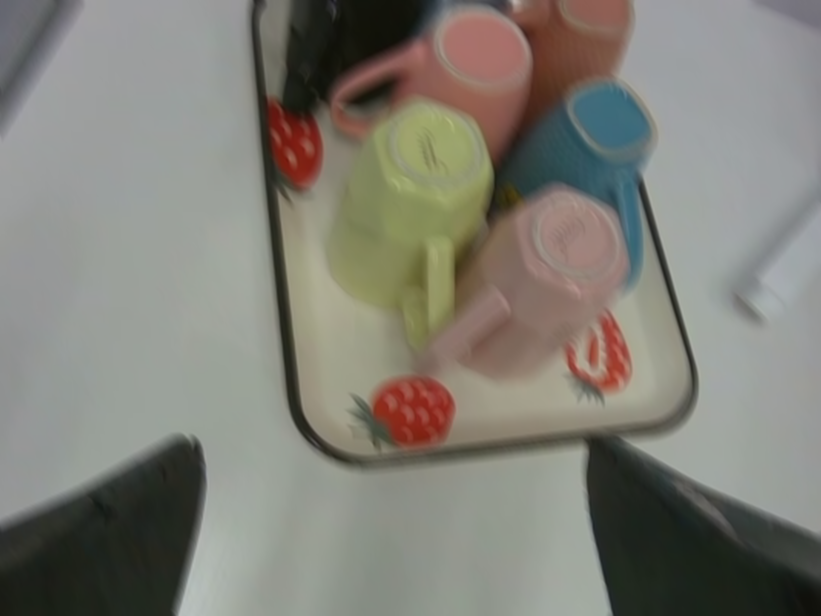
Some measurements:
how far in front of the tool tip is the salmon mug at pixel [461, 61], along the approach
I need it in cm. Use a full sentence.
The gripper's remaining advance to be level with the salmon mug at pixel [461, 61] is 27.2 centimeters.
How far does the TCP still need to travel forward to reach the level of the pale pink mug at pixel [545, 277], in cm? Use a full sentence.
For the fingertips to be even with the pale pink mug at pixel [545, 277], the arm must advance 15.5 centimeters.
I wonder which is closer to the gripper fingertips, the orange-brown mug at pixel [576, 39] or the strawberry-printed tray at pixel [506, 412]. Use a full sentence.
Checking the orange-brown mug at pixel [576, 39] against the strawberry-printed tray at pixel [506, 412], the one nearer my gripper is the strawberry-printed tray.
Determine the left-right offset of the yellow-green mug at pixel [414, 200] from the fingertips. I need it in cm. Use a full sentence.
To be in line with the yellow-green mug at pixel [414, 200], the fingertips should slide 1.0 centimeters to the right.
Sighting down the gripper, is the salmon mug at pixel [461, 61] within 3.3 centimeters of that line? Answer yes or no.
No
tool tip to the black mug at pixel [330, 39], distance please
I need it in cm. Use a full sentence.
The straight-line distance between the gripper tips and the black mug at pixel [330, 39] is 32.1 centimeters.
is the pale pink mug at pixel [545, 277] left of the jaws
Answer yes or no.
No
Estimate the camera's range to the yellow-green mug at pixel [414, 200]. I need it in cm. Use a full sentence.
The picture puts the yellow-green mug at pixel [414, 200] at a depth of 31.8 centimeters.
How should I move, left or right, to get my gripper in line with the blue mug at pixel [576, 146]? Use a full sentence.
Relative to the end effector, the blue mug at pixel [576, 146] falls on the right.
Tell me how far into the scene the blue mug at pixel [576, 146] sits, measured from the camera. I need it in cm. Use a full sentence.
The blue mug at pixel [576, 146] lies at roughly 36.0 centimeters from the camera.
